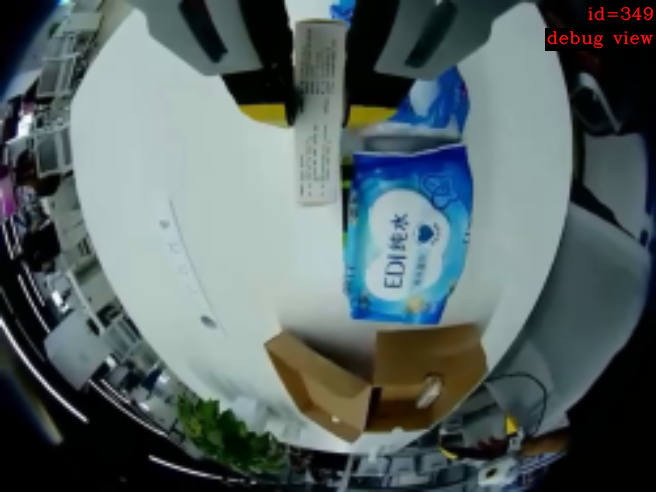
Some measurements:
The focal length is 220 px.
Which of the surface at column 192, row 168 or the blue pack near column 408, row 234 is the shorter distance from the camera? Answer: blue pack near column 408, row 234
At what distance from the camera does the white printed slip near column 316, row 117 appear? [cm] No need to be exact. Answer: 11
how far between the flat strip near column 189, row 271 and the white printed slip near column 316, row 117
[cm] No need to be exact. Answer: 33
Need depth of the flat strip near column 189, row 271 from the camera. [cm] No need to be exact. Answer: 32
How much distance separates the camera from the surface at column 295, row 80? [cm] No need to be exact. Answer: 9
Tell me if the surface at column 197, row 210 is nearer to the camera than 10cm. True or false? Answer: False
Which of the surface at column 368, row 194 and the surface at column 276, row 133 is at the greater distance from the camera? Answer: surface at column 276, row 133
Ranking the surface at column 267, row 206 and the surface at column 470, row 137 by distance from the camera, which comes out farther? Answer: surface at column 267, row 206
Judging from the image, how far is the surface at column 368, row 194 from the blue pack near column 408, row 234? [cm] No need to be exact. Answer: 5
